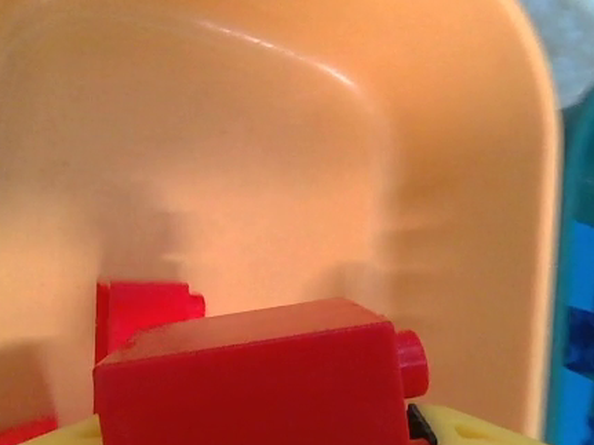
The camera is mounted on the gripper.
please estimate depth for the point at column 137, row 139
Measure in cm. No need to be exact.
16 cm or so.

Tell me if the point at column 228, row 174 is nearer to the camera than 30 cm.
yep

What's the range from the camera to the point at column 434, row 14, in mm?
I'd say 152 mm.

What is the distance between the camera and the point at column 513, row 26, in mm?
Estimated at 149 mm.

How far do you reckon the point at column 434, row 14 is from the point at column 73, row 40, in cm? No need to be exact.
Approximately 10 cm.

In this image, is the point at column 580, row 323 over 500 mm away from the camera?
nope

